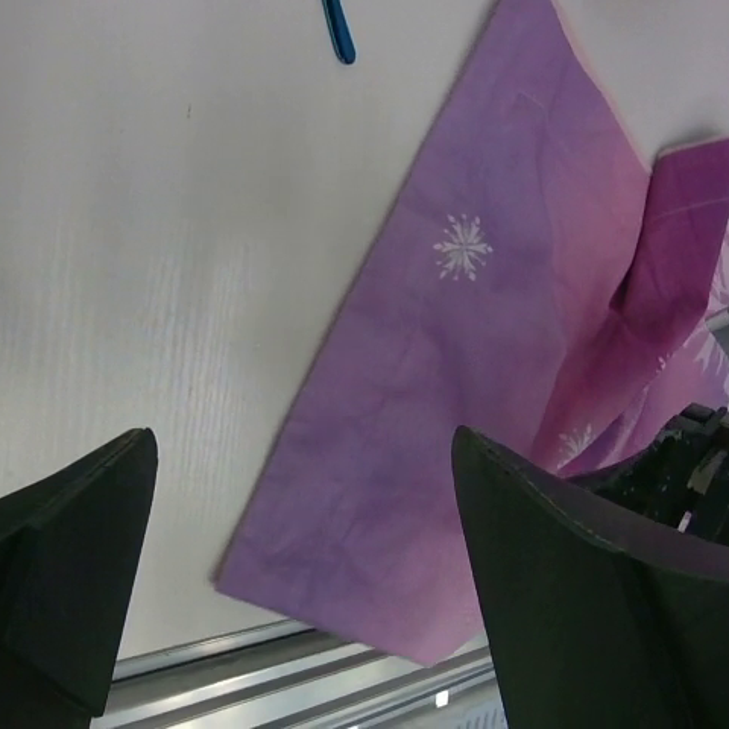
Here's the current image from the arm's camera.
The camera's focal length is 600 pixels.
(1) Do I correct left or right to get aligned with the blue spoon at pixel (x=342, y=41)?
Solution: right
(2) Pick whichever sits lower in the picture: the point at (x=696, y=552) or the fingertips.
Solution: In the picture, the point at (x=696, y=552) appears lower than the fingertips.
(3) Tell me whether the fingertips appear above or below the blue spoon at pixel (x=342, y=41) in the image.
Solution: In the image, the fingertips are below the blue spoon at pixel (x=342, y=41).
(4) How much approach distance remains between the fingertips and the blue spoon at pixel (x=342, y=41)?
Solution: About 23.7 centimeters along the axis.
